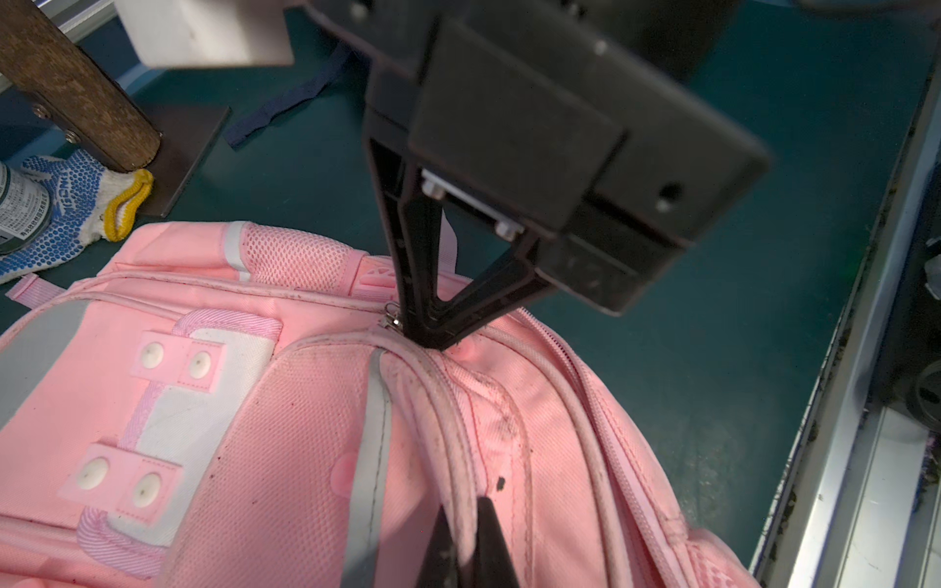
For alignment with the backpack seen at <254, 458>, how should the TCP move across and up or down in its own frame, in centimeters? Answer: left: 9, then down: 3
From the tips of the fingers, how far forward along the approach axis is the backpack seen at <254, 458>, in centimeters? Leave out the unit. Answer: 4
